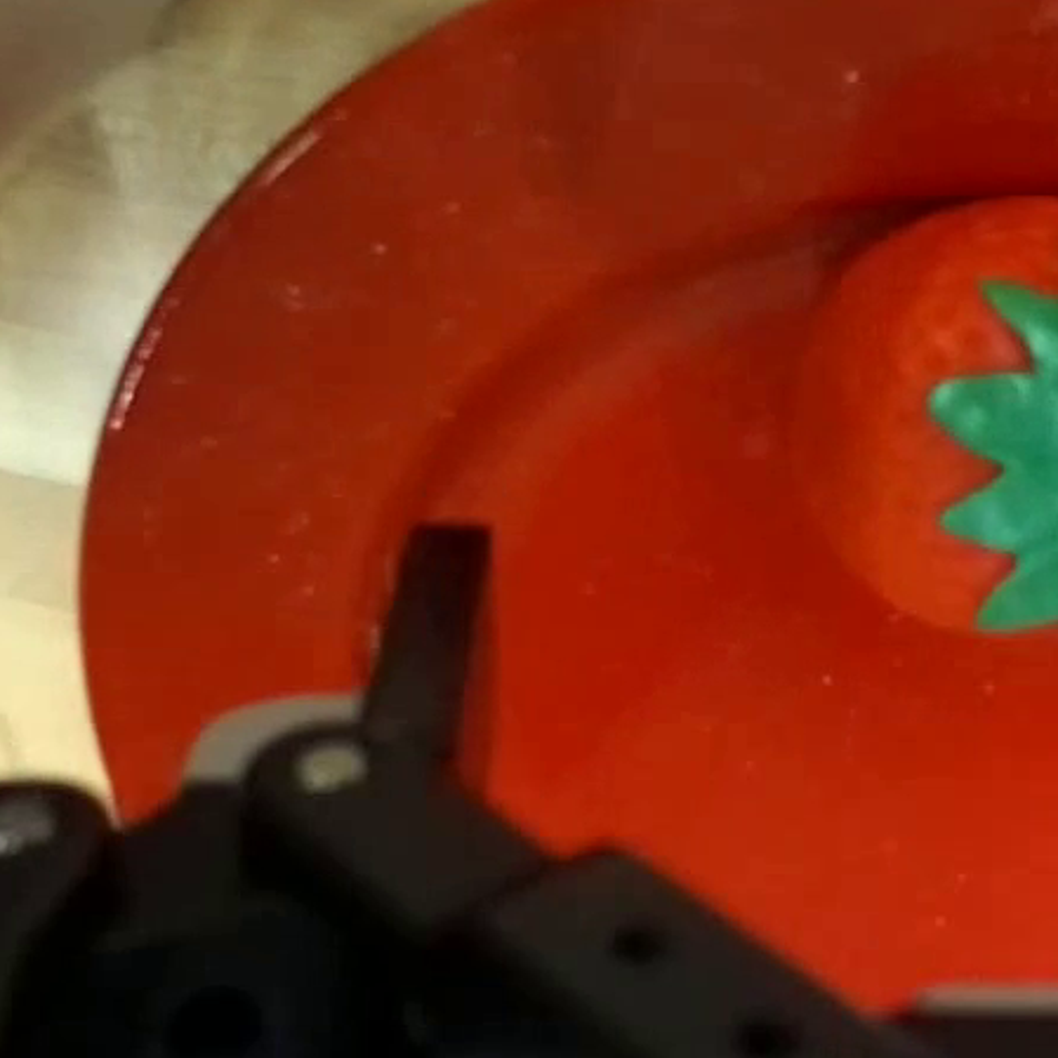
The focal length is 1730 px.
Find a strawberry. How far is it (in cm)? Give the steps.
Location: (1014, 411)
Edges: (1015, 199), (1015, 630)
Apparent size = 630 - 199 = 431 px
Real size ~ 4.1 cm
Depth = focal length * real size / apparent size = 1730 * 4.1 / 431 = 16.5 cm
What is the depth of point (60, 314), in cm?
23.9
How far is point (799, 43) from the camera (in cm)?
16.2
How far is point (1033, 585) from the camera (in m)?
0.161
